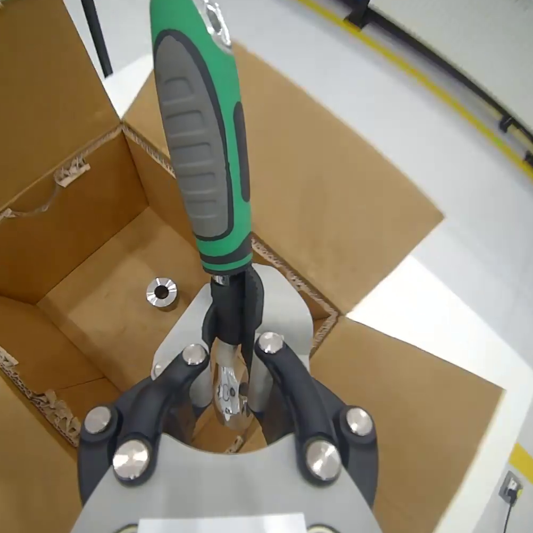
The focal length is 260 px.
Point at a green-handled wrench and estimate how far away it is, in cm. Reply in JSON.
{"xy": [196, 71], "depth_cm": 6.2}
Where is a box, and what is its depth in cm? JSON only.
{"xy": [47, 214], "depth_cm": 27.0}
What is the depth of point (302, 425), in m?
0.064
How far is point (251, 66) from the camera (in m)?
0.238
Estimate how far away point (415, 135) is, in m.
1.445
